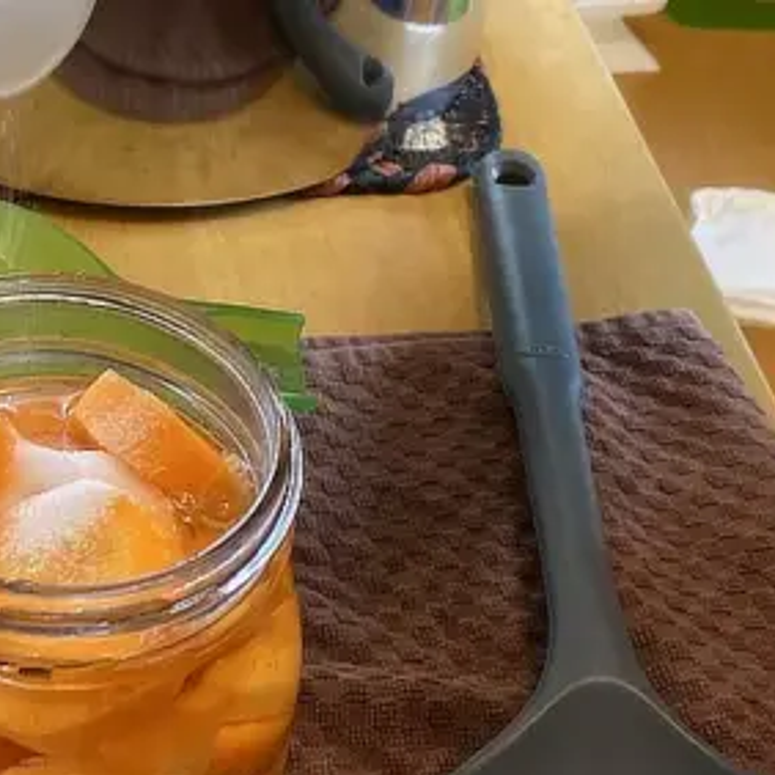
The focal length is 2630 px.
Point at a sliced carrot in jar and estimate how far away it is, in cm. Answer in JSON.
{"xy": [48, 707], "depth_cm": 46.9}
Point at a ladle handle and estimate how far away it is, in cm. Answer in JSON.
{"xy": [551, 421], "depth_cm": 61.2}
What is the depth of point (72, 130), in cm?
66.6
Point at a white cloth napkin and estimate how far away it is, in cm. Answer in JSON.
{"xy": [765, 254], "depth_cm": 90.0}
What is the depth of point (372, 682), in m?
0.57
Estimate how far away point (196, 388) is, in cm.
52.4
